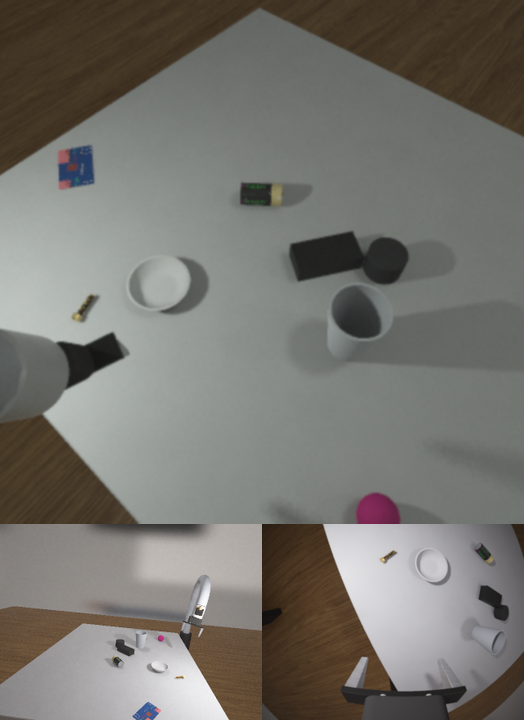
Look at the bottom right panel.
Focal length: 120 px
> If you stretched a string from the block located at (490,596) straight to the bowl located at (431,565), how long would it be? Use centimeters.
20.3 cm
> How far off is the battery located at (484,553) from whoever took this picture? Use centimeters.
24.0 cm
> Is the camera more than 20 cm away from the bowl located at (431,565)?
yes
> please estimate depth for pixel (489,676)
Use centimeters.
38.8 cm
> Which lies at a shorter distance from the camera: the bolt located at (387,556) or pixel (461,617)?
the bolt located at (387,556)
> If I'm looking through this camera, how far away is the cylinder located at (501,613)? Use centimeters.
27.7 cm
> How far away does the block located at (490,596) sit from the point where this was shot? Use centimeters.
27.0 cm
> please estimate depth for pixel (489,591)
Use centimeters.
26.6 cm
